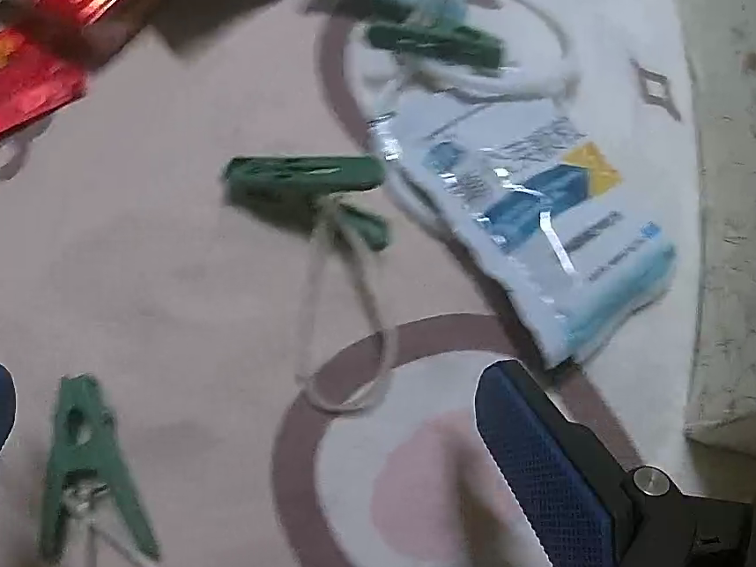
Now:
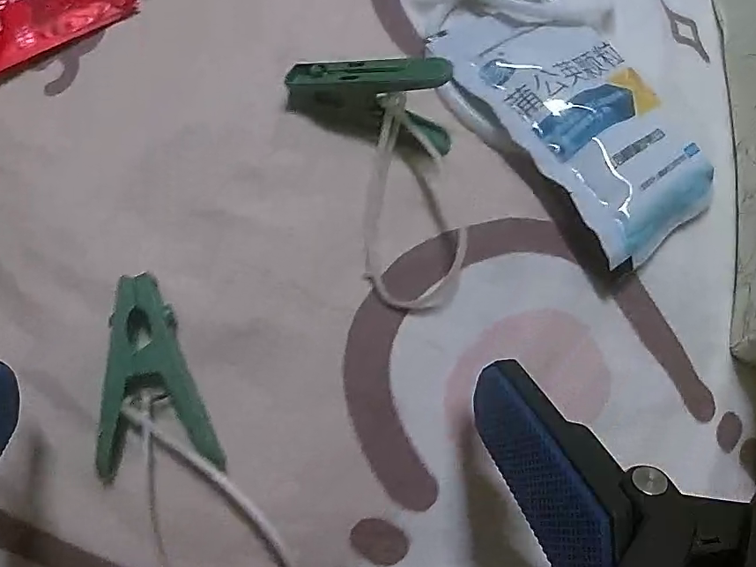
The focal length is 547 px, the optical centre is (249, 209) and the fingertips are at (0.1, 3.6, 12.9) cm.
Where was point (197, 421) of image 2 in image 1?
[132, 512]
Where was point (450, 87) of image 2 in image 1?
[393, 175]
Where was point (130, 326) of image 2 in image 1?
[71, 424]
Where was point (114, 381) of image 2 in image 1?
[56, 473]
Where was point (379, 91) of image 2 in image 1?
[310, 192]
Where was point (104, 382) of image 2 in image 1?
[47, 472]
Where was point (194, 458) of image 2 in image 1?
[128, 549]
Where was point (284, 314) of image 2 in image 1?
[217, 412]
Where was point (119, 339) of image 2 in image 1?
[60, 436]
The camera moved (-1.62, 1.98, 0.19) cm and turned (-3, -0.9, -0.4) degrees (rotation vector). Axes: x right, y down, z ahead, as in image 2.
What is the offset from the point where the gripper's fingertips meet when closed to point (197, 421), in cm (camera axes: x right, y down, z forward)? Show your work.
In image 1: (132, 512)
Lens distortion: too large to triangulate
Estimated depth ≈ 12.3 cm
Right of the camera ≈ -1.2 cm
Down from the camera ≈ 5.0 cm
From the fingertips = (right, down, depth) - fingertips = (-1.2, 5.0, 12.3) - (0.1, 3.6, 12.9) = (-1.3, 1.4, -0.6) cm
Between the fingers? maybe
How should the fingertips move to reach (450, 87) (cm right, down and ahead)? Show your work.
In image 1: (393, 175)
Lens distortion: too large to triangulate
Estimated depth ≈ 16.3 cm
Right of the camera ≈ 6.4 cm
Down from the camera ≈ -3.9 cm
From the fingertips = (right, down, depth) - fingertips = (6.4, -3.9, 16.3) - (0.1, 3.6, 12.9) = (6.3, -7.5, 3.4) cm
Between the fingers? no
